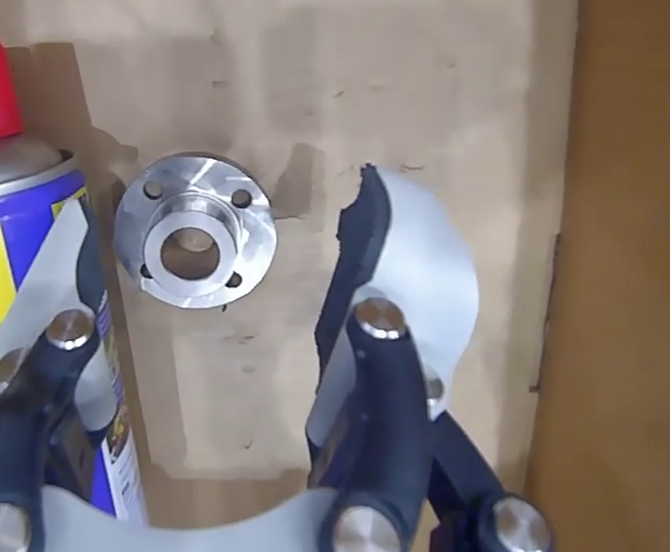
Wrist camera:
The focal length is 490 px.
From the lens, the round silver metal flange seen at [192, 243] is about 155 mm away.
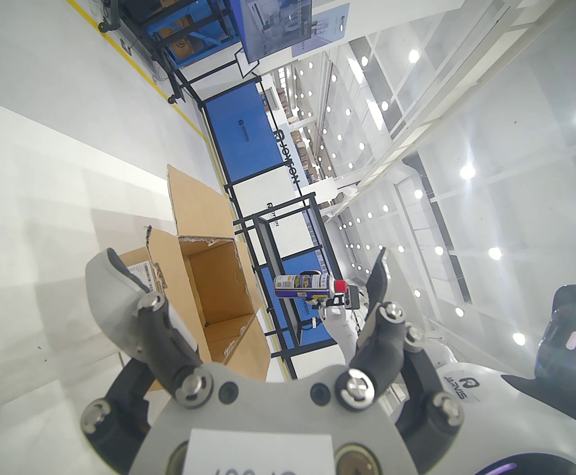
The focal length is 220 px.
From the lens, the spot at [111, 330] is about 78 mm away.
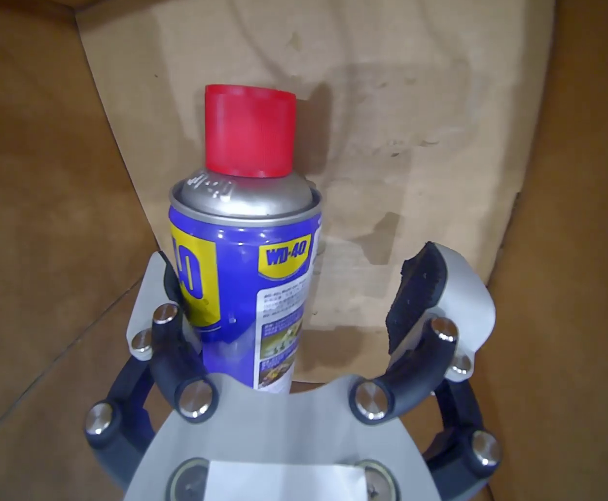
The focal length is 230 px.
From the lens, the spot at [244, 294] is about 79 mm away.
